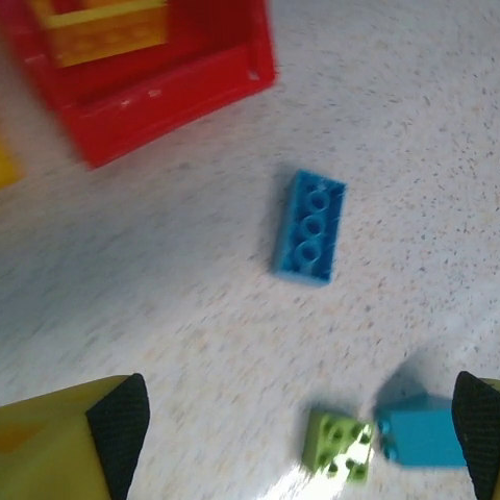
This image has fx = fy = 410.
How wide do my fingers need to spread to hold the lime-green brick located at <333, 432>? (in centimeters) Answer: Maybe 3.6 cm.
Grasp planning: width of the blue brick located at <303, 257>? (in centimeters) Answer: It measures about 3.2 cm.
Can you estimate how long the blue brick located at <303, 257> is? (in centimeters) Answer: I'd guess 6.5 cm.
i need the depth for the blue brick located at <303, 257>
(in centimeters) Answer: Its depth is about 23.2 cm.
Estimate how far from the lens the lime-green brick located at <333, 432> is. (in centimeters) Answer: Depth: 21.8 cm.
